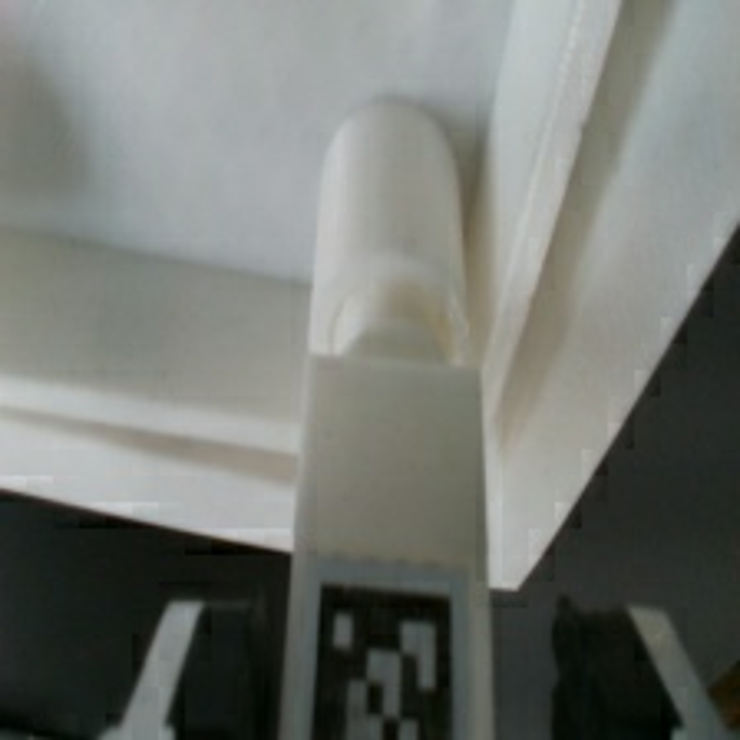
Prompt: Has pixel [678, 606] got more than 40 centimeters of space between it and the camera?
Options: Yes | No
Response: No

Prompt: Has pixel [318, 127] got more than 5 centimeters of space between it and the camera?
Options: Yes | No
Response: Yes

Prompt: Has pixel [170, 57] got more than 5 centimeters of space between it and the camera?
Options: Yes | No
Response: Yes

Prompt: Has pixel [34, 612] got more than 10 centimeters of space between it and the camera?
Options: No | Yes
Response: Yes

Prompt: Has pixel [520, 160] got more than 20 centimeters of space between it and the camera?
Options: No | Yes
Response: No

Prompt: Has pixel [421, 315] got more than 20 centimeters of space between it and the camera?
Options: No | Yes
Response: No

